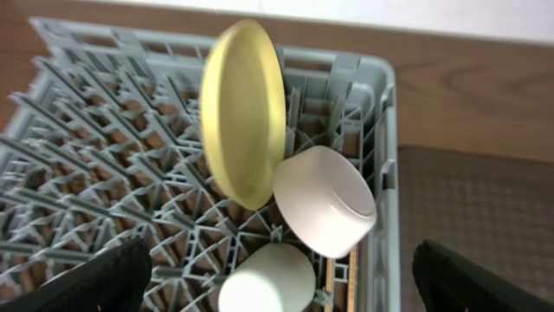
camera distance: point x=495, y=246 less than point x=434, y=22? Answer in JSON. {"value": true}
Does point x=233, y=158 appear deeper in the image than point x=333, y=93? Answer in JSON. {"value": false}
distance point x=37, y=136 and point x=376, y=201
Answer in millimeters. Answer in JSON. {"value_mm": 449}
what depth is point x=78, y=138 at
Answer in millimeters. Answer in JSON. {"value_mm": 388}
Tell me the distance between the camera and point x=376, y=201. Answer in millimeters. Answer in JSON. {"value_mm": 307}
